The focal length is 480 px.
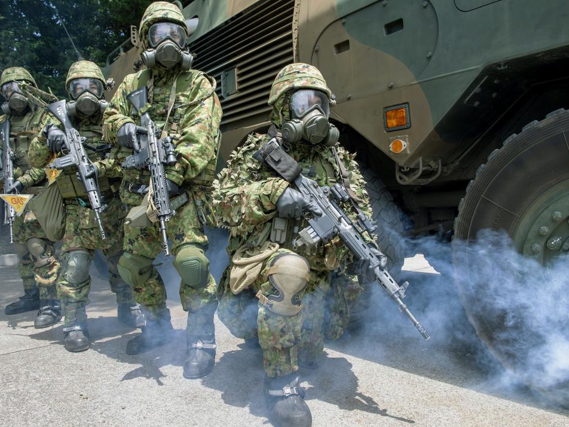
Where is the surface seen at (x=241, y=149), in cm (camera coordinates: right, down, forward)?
(-24, -36, 266)

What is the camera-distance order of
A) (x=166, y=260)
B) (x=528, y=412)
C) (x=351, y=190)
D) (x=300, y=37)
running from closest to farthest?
(x=528, y=412)
(x=351, y=190)
(x=300, y=37)
(x=166, y=260)

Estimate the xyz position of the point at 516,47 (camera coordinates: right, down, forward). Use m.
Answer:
(1.05, -0.75, 2.18)

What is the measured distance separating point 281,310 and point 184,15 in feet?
12.5

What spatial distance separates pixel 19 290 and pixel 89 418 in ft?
12.3

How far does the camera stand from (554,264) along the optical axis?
215 cm

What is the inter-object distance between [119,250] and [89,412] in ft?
5.46

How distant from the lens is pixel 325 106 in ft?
8.45

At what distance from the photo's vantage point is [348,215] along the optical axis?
8.45ft

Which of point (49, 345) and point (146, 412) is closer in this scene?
point (146, 412)

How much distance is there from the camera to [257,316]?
2.35m

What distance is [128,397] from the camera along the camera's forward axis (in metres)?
2.47

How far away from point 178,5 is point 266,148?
327 cm

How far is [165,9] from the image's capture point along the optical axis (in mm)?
3019

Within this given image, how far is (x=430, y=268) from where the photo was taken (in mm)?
5245

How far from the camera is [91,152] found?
378cm

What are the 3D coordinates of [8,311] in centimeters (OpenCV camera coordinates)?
(-251, 89, 433)

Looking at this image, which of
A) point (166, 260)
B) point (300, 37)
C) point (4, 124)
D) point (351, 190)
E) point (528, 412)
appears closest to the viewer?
point (528, 412)

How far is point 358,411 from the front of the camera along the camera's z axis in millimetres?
2264

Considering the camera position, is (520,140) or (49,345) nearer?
(520,140)

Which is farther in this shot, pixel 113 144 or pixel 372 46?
pixel 113 144

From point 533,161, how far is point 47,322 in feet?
12.1

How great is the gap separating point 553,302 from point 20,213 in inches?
151
